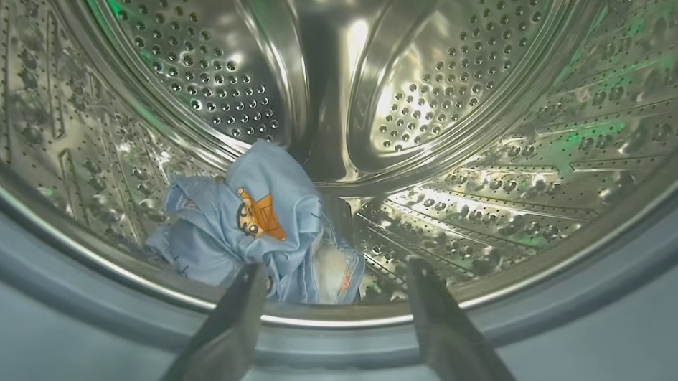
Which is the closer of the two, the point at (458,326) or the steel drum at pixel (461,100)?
point at (458,326)
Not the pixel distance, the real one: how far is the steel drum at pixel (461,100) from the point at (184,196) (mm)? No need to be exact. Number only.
319
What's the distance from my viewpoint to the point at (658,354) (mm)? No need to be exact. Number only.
119
